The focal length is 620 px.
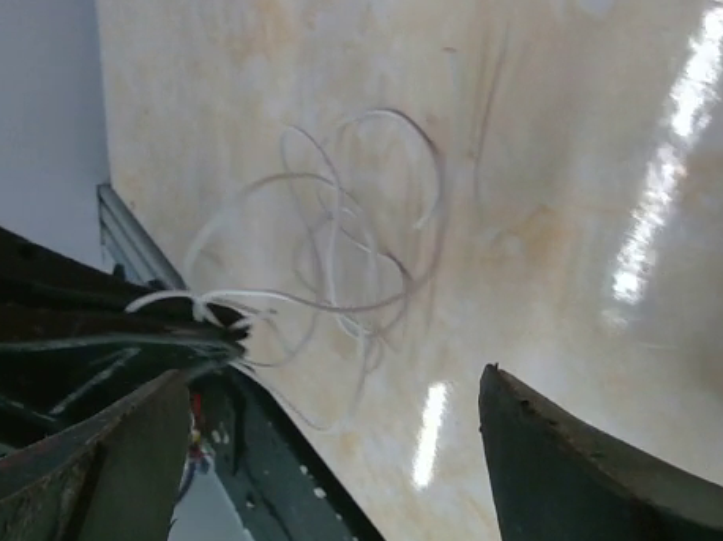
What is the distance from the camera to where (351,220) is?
10.68 inches

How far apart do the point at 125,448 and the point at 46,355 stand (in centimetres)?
12.1

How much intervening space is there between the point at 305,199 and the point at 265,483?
207mm

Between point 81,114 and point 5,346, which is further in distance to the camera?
point 81,114

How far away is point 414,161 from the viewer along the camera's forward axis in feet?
0.748

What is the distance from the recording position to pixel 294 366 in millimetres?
346

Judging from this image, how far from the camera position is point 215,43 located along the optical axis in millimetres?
363

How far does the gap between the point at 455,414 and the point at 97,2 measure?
531mm

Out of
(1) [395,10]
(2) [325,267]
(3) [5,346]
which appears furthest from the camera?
(2) [325,267]

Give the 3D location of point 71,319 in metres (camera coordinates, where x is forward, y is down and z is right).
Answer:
(0.205, 0.017, -0.098)

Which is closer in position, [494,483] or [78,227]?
[494,483]

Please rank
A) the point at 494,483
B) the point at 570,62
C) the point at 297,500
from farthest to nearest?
1. the point at 297,500
2. the point at 570,62
3. the point at 494,483

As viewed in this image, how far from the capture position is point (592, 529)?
0.275 feet

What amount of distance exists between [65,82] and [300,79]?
1.511 ft

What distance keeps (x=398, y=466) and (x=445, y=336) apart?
0.077 m

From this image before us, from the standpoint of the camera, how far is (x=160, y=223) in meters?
0.524

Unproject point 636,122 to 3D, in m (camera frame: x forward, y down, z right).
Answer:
(0.154, -0.036, 0.068)

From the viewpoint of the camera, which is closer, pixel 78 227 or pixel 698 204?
pixel 698 204

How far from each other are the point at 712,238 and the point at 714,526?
0.098 metres

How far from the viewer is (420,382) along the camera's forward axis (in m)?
0.247

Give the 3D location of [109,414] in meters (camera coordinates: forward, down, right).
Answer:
(0.109, 0.026, -0.045)

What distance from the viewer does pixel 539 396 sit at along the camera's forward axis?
12.5 centimetres

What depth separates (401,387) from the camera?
259 mm
